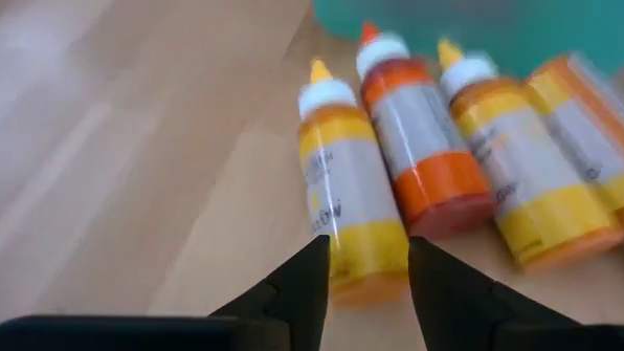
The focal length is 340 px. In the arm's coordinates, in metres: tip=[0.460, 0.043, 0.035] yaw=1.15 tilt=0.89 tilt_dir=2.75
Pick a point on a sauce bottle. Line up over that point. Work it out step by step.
Sauce bottle: pixel (441, 183)
Going straight down, the gripper lands at: (366, 258)
Error right in the image ≈ 0.029 m
Error up in the image ≈ 0.027 m
Image right, in the arm's axes = (cos(yaw), sin(yaw)) = (cos(1.15), sin(1.15)) = (0.408, 0.913)
Image up, in the arm's axes = (-sin(yaw), cos(yaw)) = (-0.913, 0.408)
Move = error right · image right + error up · image up = 0.029 · (0.408, 0.913) + 0.027 · (-0.913, 0.408) = (-0.013, 0.037) m
New position = tip + move = (0.460, 0.043) + (-0.013, 0.037) = (0.447, 0.080) m
Length of the move = √((-0.013)² + 0.037²) = 0.039 m
Lined up before moving (within 0.02 m)? 0.039 ≥ 0.02, so no
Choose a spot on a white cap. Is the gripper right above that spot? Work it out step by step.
White cap: pixel (387, 47)
Going straight down, the gripper lands at: (366, 258)
Error right in the image ≈ 0.016 m
Error up in the image ≈ 0.110 m
Image right, in the arm's axes = (cos(yaw), sin(yaw)) = (cos(1.15), sin(1.15)) = (0.408, 0.913)
Image up, in the arm's axes = (-sin(yaw), cos(yaw)) = (-0.913, 0.408)
Move = error right · image right + error up · image up = 0.016 · (0.408, 0.913) + 0.110 · (-0.913, 0.408) = (-0.094, 0.059) m
New position = tip + move = (0.460, 0.043) + (-0.094, 0.059) = (0.366, 0.102) m
Length of the move = √((-0.094)² + 0.059²) = 0.111 m
Lined up (within 0.02 m)? 0.111 ≥ 0.02, so no
